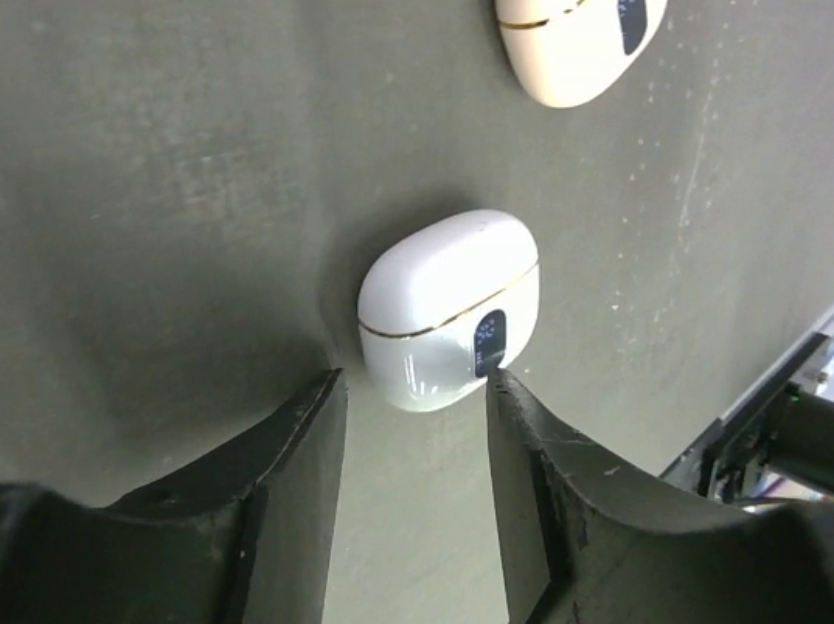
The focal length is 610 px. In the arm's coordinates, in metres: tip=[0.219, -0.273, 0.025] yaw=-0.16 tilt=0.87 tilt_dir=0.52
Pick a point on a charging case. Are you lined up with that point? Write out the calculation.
Charging case: pixel (451, 297)
Where the gripper would land if it went straight down: (412, 384)
Error right in the image ~ 0.004 m
Error up in the image ~ 0.024 m
Image right, in the arm's axes = (cos(yaw), sin(yaw)) = (cos(-0.16), sin(-0.16)) = (0.987, -0.159)
Image up, in the arm's axes = (-sin(yaw), cos(yaw)) = (0.159, 0.987)
Move = error right * image right + error up * image up = 0.004 * (0.987, -0.159) + 0.024 * (0.159, 0.987) = (0.008, 0.023) m
New position = tip + move = (0.219, -0.273) + (0.008, 0.023) = (0.227, -0.250) m
Distance to move = sqrt(0.008**2 + 0.023**2) = 0.024 m
Lined up (within 0.02 m)? 0.024 >= 0.02, so no
